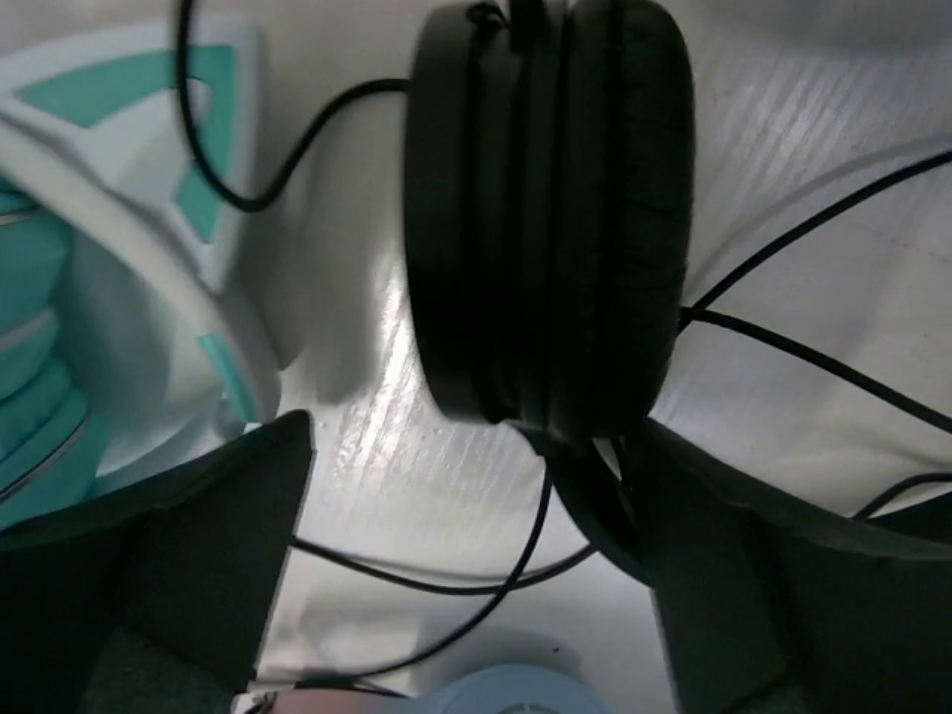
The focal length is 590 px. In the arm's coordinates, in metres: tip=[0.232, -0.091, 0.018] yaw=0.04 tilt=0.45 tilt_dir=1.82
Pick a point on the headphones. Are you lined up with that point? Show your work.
Headphones: pixel (551, 148)
Where the gripper would land: (469, 414)
Offset right in the picture ~ 0.019 m
Offset up in the picture ~ 0.072 m
Picture right, in the arm's axes = (cos(yaw), sin(yaw)) = (cos(0.04), sin(0.04)) = (0.999, 0.040)
Picture up, in the arm's axes = (-sin(yaw), cos(yaw)) = (-0.040, 0.999)
Move = offset right * picture right + offset up * picture up = 0.019 * (0.999, 0.040) + 0.072 * (-0.040, 0.999) = (0.016, 0.073) m
Target = tip + move = (0.232, -0.091) + (0.016, 0.073) = (0.248, -0.018) m
Length of the move = sqrt(0.016**2 + 0.073**2) = 0.075 m
Lined up (within 0.02 m)? 0.075 >= 0.02, so no
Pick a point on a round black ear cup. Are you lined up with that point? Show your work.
Round black ear cup: pixel (622, 222)
Where the gripper would land: (469, 414)
Offset right in the picture ~ 0.028 m
Offset up in the picture ~ 0.065 m
Picture right, in the arm's axes = (cos(yaw), sin(yaw)) = (cos(0.04), sin(0.04)) = (0.999, 0.040)
Picture up, in the arm's axes = (-sin(yaw), cos(yaw)) = (-0.040, 0.999)
Move = offset right * picture right + offset up * picture up = 0.028 * (0.999, 0.040) + 0.065 * (-0.040, 0.999) = (0.025, 0.066) m
Target = tip + move = (0.232, -0.091) + (0.025, 0.066) = (0.257, -0.025) m
Length of the move = sqrt(0.025**2 + 0.066**2) = 0.071 m
Lined up (within 0.02 m)? 0.071 >= 0.02, so no
